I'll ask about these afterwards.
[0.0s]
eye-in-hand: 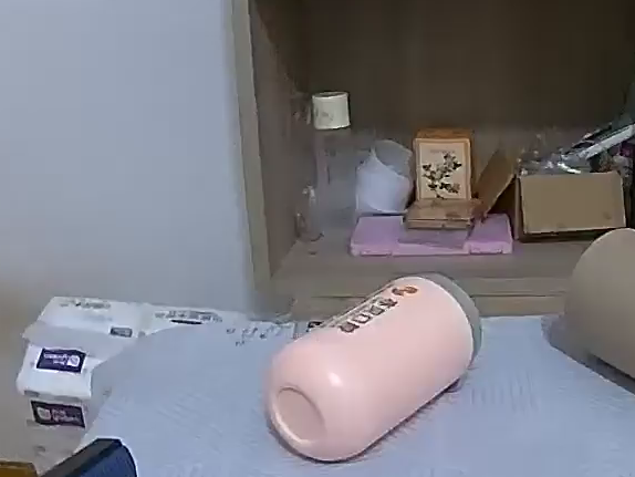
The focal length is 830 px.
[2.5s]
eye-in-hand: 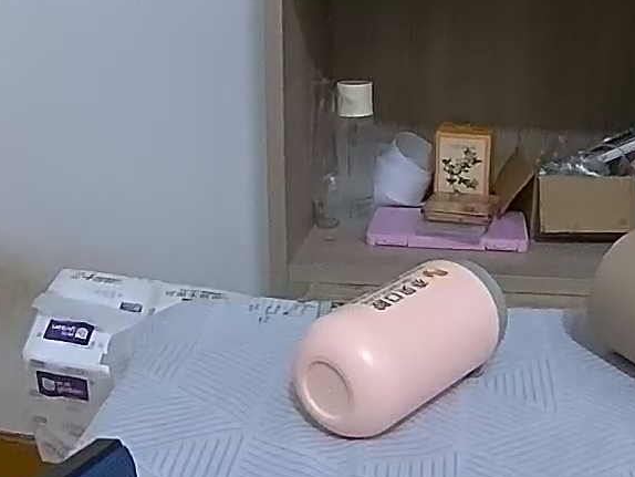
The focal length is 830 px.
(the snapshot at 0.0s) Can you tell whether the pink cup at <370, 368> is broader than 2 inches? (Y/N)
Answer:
Y
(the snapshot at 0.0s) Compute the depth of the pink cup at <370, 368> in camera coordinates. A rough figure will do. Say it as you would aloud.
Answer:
fifteen inches
